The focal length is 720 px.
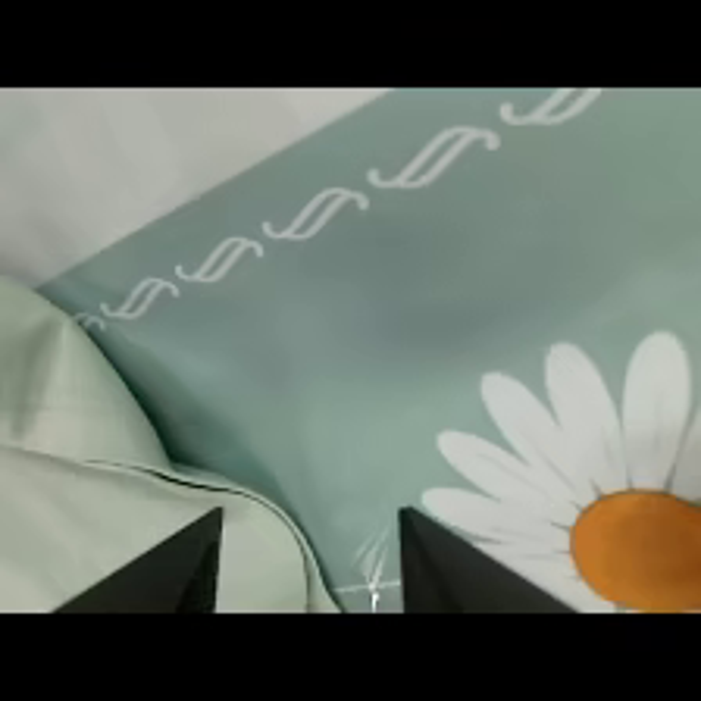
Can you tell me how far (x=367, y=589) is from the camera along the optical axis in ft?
0.84

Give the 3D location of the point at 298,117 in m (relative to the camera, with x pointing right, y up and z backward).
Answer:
(-0.002, 0.076, -0.200)

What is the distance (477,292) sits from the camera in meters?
0.20

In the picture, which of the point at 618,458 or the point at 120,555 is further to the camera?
the point at 120,555

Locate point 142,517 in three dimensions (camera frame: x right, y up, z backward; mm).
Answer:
(-66, -53, -293)

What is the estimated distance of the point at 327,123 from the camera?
19.7 centimetres

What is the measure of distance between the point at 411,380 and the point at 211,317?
7.2 centimetres

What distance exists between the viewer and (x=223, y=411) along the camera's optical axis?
0.25 metres

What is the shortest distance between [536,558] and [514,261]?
0.295 ft

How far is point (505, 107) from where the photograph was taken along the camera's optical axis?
0.17 meters

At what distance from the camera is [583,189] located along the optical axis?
0.573 ft

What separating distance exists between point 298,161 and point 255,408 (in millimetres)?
85

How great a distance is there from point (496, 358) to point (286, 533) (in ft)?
0.35

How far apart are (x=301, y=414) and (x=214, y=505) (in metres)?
0.06

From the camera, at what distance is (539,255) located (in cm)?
18.5

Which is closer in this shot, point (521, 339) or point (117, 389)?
point (521, 339)

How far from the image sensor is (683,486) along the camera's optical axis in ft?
0.62

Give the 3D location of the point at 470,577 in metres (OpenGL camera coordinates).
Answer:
(0.034, -0.039, -0.148)

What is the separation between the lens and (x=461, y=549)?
0.541 ft

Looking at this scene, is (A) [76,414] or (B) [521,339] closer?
(B) [521,339]

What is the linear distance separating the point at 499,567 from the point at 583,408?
61 millimetres
